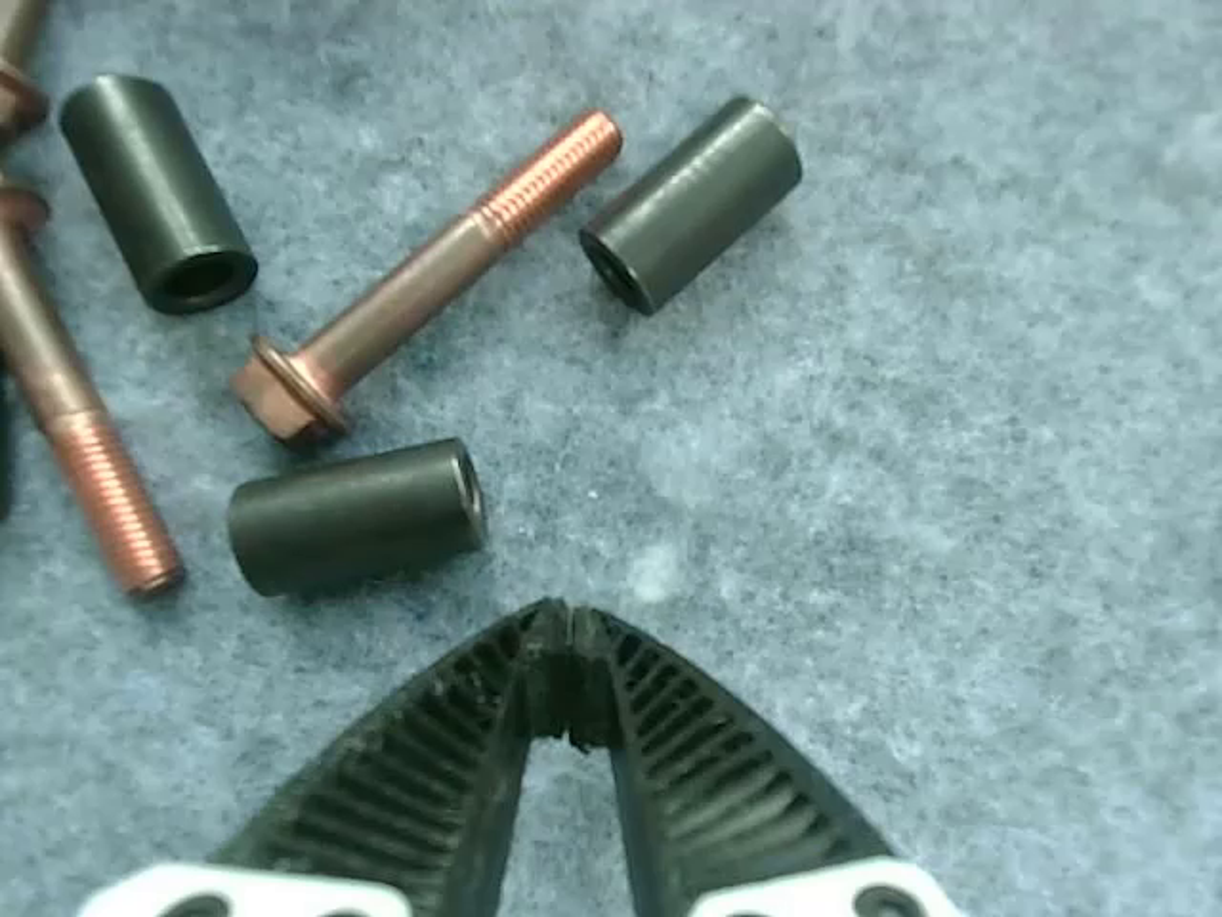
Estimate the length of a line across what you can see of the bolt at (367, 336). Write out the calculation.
Real span ≈ 6.1 cm
Edge pixels: (253, 415), (570, 198)
Span in the image = √((570 − 253)² + (415 − 198)²) = 384 px
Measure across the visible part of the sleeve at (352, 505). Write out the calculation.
Real span ≈ 1.8 cm
Edge pixels: (342, 460), (370, 581)
Span in the image = √((370 − 342)² + (581 − 460)²) = 124 px
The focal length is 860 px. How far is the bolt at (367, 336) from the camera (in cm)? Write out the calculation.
Distance = focal length × real span ÷ span in the image = 860 × 6.1 ÷ 384 = 13.7 cm
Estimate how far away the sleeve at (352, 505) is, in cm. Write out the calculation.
Distance = focal length × real span ÷ span in the image = 860 × 1.8 ÷ 124 = 12.5 cm
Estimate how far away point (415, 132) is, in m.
0.148
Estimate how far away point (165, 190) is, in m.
0.131
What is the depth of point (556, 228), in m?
0.146
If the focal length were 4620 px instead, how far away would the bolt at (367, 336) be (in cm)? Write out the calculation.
Distance = focal length × real span ÷ span in the image = 4620 × 6.1 ÷ 384 = 73.4 cm
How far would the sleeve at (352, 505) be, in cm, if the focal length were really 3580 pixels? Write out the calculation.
Distance = focal length × real span ÷ span in the image = 3580 × 1.8 ÷ 124 = 52.0 cm
